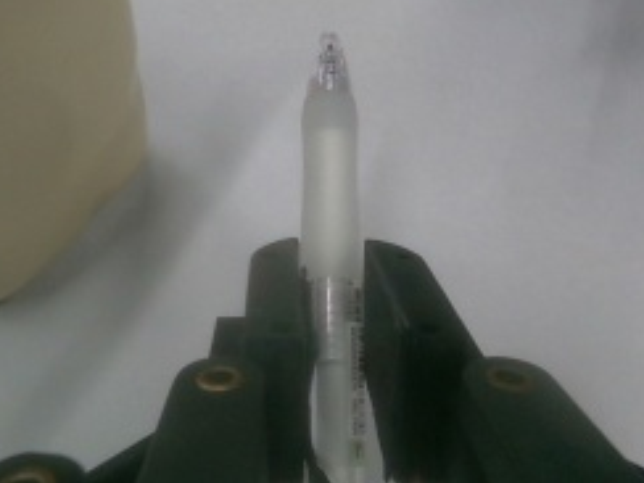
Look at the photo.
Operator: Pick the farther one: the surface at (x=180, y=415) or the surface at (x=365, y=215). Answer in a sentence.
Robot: As for the surface at (x=180, y=415) and the surface at (x=365, y=215), the farther away is the surface at (x=365, y=215).
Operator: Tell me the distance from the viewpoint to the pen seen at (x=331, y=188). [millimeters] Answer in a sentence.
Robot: The camera sees the pen seen at (x=331, y=188) at a depth of 93 millimeters.
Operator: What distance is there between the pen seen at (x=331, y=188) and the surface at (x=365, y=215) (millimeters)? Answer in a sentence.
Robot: The vector from the pen seen at (x=331, y=188) to the surface at (x=365, y=215) has a length of 92 millimeters.
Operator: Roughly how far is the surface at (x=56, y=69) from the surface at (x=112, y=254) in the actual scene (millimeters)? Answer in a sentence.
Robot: The surface at (x=56, y=69) and the surface at (x=112, y=254) sit about 63 millimeters from each other.
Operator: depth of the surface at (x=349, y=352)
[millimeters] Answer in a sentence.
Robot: Looking through the camera, the surface at (x=349, y=352) is about 88 millimeters away.
